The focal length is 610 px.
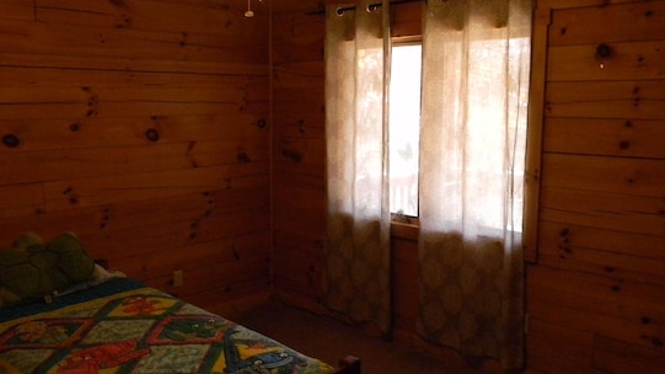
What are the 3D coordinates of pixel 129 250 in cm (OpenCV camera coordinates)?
(-122, 38, 369)

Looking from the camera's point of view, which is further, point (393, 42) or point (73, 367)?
point (393, 42)

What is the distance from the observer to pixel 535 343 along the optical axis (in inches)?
123

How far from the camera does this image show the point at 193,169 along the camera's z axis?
3.94m

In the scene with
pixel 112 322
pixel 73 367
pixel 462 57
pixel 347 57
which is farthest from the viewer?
pixel 347 57

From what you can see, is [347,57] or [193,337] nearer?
[193,337]

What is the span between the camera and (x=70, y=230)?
3410 millimetres

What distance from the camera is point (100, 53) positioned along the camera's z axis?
3.44m

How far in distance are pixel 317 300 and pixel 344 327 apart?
33cm

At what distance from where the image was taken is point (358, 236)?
3.76 metres

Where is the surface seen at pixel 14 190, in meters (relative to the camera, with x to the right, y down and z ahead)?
(-1.66, 0.02, 3.18)

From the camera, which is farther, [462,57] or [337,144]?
[337,144]

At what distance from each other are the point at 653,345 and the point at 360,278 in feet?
5.34

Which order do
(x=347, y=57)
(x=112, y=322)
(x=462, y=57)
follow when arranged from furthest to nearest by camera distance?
1. (x=347, y=57)
2. (x=462, y=57)
3. (x=112, y=322)

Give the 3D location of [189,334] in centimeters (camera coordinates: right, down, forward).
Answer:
(-58, 59, 248)

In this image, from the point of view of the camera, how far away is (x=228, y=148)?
4109 millimetres

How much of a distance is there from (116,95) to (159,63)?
1.12 ft

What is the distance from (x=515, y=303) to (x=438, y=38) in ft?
4.65

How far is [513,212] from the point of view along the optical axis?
3.07 metres

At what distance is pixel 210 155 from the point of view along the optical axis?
4.02 metres

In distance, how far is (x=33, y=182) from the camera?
324cm

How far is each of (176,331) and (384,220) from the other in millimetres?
1507

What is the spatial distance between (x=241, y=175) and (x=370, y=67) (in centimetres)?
124
